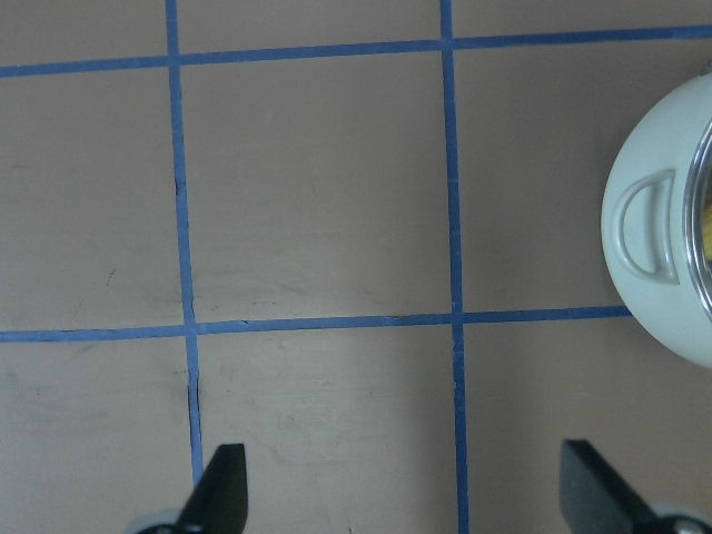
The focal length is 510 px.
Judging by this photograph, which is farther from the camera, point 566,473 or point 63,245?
point 63,245

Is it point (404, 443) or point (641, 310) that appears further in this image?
point (404, 443)

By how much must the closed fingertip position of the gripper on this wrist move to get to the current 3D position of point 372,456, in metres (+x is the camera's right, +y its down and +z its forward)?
(-0.002, 0.113, 0.302)

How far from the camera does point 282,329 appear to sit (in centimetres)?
45.9

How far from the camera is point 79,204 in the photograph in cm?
46.0

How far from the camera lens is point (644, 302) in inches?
15.10

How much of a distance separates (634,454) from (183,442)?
40.5 centimetres

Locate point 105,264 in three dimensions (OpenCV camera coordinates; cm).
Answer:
(-23.0, -0.2, 46.2)

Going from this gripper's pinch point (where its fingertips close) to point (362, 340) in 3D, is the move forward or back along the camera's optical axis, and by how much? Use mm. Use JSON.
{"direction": "forward", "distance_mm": 297}

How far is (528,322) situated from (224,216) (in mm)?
285

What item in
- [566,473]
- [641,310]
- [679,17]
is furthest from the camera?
[679,17]

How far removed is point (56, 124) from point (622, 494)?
0.507 meters

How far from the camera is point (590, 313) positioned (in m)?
0.450

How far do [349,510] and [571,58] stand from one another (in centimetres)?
44.3

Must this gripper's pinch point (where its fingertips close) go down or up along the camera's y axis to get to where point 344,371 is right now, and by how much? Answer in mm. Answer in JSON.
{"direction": "down", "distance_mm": 35}

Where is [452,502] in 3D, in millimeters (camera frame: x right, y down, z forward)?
(82, 213, 463)

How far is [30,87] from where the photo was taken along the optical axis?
0.456m

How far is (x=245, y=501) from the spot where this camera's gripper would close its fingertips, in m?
0.048

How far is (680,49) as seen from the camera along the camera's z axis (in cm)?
43.6

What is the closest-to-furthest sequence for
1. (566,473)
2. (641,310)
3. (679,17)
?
1. (566,473)
2. (641,310)
3. (679,17)

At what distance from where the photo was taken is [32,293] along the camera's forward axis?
46.5 cm

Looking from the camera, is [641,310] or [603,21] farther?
[603,21]

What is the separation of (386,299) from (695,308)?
9.05 inches

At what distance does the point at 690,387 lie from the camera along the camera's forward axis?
45.1 cm

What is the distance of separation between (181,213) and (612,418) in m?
0.423

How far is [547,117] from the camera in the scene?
443 millimetres

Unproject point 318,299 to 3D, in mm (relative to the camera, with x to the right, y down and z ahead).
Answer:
(-37, 30, 457)
